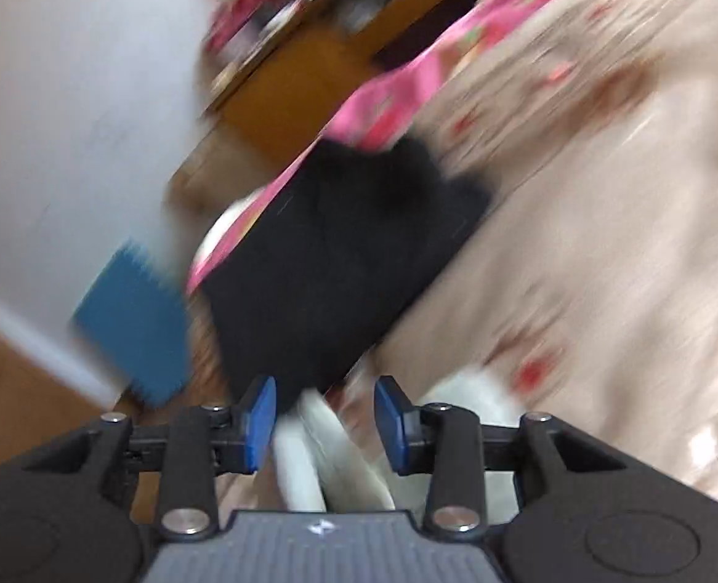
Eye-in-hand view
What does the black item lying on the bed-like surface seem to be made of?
It seems to be made of fabric.
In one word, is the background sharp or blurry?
Blurry
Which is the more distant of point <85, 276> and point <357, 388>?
Point <85, 276>.
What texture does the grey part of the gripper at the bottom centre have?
It has a ribbed texture of parallel raised lines.
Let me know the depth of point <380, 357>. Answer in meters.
Roughly 0.290 meters.
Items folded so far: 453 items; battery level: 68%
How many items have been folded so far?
So far, 453 items have been folded.
